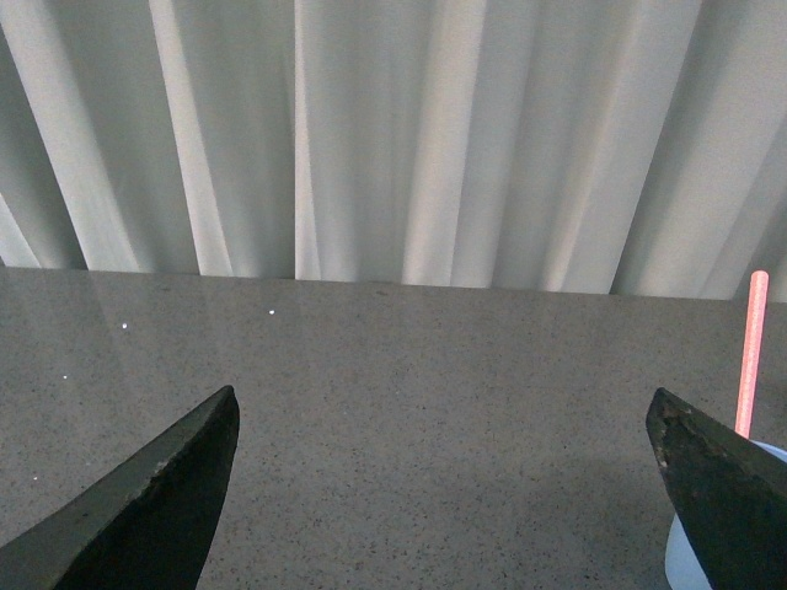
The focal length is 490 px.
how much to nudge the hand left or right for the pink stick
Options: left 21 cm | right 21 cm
right 21 cm
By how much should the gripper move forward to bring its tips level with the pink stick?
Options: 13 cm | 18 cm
18 cm
